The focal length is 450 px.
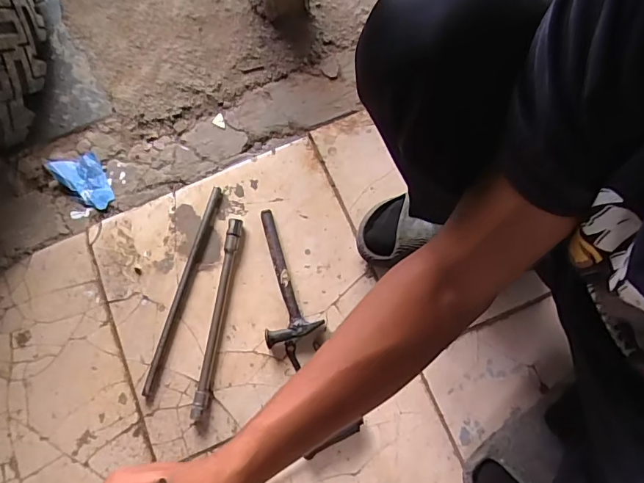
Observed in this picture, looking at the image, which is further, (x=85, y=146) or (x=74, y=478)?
(x=85, y=146)

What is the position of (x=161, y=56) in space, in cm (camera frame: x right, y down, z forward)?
(-28.4, -32.7, 80.1)

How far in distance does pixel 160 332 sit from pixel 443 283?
0.47m

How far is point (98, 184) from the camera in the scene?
0.75 m

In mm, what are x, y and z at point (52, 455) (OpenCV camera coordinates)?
(-385, 305, 648)

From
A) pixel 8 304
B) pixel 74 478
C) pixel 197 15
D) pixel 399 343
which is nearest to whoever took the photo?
pixel 399 343

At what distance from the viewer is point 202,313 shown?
688mm

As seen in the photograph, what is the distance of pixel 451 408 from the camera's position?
0.64 metres

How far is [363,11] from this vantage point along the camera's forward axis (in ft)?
2.61

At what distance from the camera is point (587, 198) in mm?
282

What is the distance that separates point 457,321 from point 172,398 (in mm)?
456

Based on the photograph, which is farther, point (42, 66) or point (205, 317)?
point (42, 66)

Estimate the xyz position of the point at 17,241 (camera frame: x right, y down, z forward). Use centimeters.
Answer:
(-49.6, 0.1, 74.1)

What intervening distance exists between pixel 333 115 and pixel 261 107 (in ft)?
0.41

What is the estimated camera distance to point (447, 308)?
1.249ft

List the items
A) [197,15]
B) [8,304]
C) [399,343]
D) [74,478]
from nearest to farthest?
[399,343], [74,478], [8,304], [197,15]

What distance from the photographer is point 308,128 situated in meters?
0.76

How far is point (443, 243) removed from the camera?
0.36 meters

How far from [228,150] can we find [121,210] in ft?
0.66

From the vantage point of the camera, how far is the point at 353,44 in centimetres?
80.0

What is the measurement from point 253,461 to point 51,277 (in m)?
0.54

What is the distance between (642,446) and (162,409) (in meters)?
0.57
